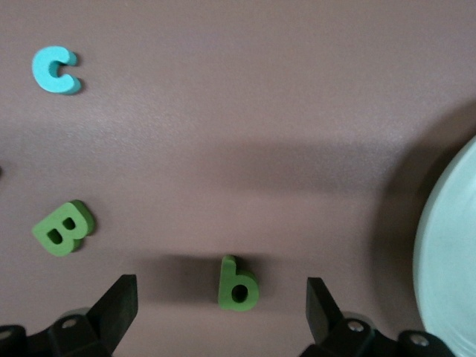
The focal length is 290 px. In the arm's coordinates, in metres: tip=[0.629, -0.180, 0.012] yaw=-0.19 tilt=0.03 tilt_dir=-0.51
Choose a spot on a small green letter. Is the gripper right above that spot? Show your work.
Small green letter: at (239, 290)
Spot straight below the gripper: (222, 283)
Error right in the picture: about 0.010 m
Error up in the picture: about -0.007 m
Picture right, in the arm's axes = (cos(yaw), sin(yaw)) = (cos(-0.19), sin(-0.19)) = (0.982, -0.189)
Picture up, in the arm's axes = (-sin(yaw), cos(yaw)) = (0.189, 0.982)
Move = error right * picture right + error up * picture up = 0.010 * (0.982, -0.189) + (-0.007) * (0.189, 0.982) = (0.008, -0.009) m
New position = tip + move = (0.629, -0.180) + (0.008, -0.009) = (0.637, -0.189) m
Length of the move = sqrt(0.008^2 + (-0.009)^2) = 0.012 m
Lined up (within 0.02 m)? 0.012 < 0.02, so yes
